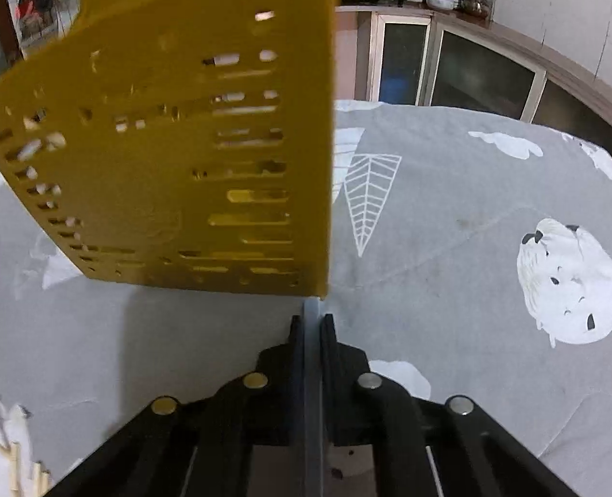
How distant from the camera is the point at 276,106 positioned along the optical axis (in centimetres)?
6.7

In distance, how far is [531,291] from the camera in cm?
12.9

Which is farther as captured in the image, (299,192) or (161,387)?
(161,387)

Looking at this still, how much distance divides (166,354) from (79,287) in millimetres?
83

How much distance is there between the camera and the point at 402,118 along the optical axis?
22.1cm

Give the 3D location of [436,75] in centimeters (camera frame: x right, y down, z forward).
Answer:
(58.8, -78.1, 108.2)

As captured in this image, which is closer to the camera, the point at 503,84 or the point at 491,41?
the point at 491,41

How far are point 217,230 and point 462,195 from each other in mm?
151

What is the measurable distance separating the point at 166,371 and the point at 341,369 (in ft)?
0.271

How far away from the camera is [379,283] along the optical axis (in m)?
0.140

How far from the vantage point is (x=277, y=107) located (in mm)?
67

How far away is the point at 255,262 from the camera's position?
0.396ft

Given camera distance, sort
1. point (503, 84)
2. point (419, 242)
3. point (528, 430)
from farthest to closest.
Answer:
1. point (503, 84)
2. point (419, 242)
3. point (528, 430)

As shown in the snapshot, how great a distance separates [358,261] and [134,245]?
107mm

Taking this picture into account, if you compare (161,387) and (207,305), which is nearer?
(161,387)

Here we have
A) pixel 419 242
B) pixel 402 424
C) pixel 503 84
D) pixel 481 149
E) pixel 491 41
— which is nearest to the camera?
pixel 402 424

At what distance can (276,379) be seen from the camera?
3.26 inches

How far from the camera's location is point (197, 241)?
111 mm

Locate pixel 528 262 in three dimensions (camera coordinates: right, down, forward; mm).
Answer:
(131, 9, 140)

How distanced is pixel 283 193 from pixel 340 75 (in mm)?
1172

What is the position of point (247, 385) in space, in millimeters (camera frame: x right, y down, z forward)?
(-17, 39, 78)

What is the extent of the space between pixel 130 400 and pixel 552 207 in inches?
11.43

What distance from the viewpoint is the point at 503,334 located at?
11.8cm
